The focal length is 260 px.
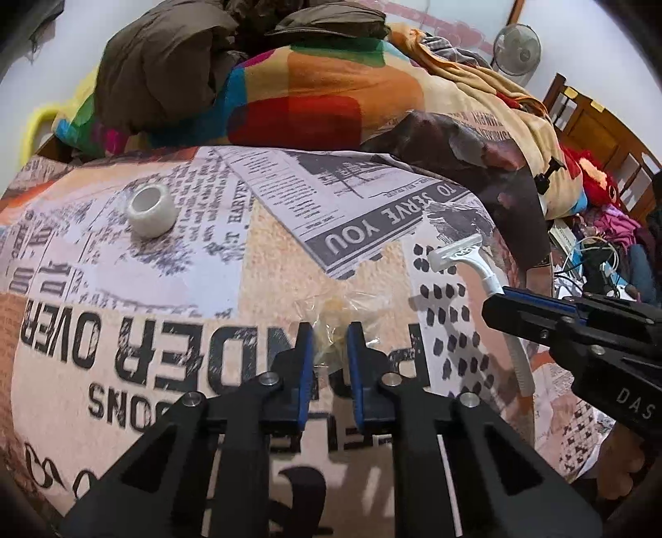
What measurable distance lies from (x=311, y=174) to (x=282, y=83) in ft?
0.530

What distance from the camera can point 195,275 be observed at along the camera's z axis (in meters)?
0.143

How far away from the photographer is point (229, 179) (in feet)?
0.634

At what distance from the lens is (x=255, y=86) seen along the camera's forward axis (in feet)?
0.820

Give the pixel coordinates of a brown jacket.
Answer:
(174,58)

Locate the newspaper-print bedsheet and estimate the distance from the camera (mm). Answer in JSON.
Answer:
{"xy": [174, 315], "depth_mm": 127}

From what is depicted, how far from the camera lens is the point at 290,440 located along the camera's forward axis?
0.340 feet

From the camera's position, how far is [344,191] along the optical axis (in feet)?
0.671

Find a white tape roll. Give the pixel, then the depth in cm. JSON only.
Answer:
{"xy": [151, 203], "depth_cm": 14.2}

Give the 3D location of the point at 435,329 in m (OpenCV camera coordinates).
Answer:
(0.066, 0.040, 0.149)

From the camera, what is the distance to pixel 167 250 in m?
0.148

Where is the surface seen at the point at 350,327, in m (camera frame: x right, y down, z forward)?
(0.009, 0.028, 0.114)

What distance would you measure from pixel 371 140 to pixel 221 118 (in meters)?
0.198

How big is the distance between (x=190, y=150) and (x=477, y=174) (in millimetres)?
361

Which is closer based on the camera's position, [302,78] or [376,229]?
[376,229]

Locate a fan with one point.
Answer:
(515,48)

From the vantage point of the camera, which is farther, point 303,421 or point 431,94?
point 431,94

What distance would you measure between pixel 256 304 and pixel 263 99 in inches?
10.48

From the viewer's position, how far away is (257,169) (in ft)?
0.672

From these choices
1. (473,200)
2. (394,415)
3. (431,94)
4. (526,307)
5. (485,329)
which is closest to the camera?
(394,415)

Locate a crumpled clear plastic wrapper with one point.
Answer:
[346, 315]

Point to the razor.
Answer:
[464,259]

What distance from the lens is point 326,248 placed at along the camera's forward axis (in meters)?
0.170
